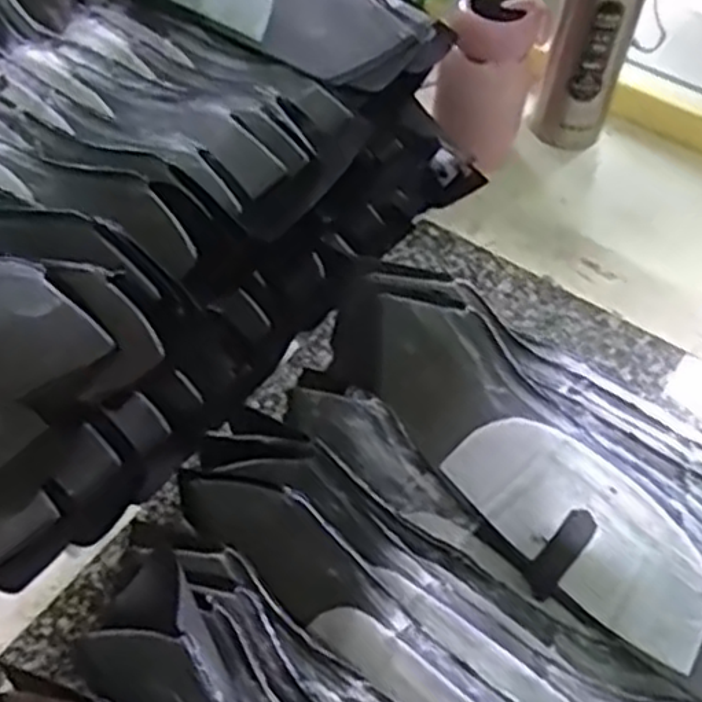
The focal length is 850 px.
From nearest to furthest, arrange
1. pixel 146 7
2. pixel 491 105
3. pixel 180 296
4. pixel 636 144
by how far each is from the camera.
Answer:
pixel 180 296 → pixel 146 7 → pixel 491 105 → pixel 636 144

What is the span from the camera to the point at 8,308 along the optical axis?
1.417 ft

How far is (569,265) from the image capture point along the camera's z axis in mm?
652

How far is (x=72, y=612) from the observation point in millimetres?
451

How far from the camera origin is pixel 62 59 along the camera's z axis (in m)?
0.52

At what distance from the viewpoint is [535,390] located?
441mm

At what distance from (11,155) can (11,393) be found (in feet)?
0.45

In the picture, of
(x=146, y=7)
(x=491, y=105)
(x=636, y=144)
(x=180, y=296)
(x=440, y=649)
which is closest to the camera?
(x=440, y=649)

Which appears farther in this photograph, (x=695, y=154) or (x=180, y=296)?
(x=695, y=154)

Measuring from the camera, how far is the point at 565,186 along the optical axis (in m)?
0.73

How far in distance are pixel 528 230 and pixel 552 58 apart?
0.546 ft

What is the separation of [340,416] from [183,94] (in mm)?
220

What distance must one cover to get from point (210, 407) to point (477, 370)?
168 mm

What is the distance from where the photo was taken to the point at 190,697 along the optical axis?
0.39 metres

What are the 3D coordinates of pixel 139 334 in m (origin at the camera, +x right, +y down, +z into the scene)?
(-0.112, -0.009, 0.447)

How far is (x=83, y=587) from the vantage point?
0.46 metres

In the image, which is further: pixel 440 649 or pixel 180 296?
pixel 180 296

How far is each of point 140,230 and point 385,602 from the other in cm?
23.7

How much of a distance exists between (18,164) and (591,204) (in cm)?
45.7

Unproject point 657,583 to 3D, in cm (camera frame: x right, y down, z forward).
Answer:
(14.3, 10.8, 39.9)

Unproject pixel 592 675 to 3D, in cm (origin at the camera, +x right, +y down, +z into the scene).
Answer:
(11.4, 15.2, 40.2)

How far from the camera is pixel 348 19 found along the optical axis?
0.56 metres

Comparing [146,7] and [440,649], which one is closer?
[440,649]
